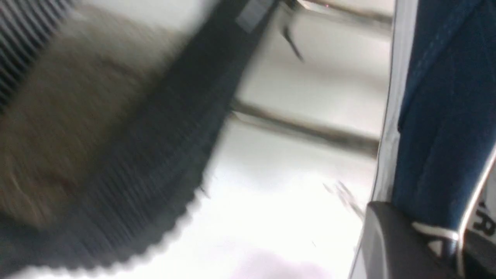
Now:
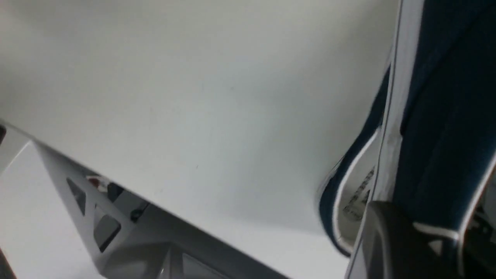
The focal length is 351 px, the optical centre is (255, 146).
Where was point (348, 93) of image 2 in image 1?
out of view
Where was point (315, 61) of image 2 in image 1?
out of view
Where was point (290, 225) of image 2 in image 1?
out of view
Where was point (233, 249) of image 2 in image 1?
out of view
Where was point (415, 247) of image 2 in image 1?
on the gripper
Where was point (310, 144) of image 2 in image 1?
out of view
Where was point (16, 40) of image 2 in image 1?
out of view
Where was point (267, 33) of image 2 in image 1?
out of view
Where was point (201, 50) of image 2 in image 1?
out of view
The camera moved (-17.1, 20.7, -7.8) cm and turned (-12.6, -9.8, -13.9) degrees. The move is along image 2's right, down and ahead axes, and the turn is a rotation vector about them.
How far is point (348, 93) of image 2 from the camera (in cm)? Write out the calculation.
Match in image 1: out of view, so can't triangulate
Estimated depth ≈ 33.6 cm
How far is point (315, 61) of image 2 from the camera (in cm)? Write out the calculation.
Match in image 1: out of view, so can't triangulate
Estimated depth ≈ 33.8 cm
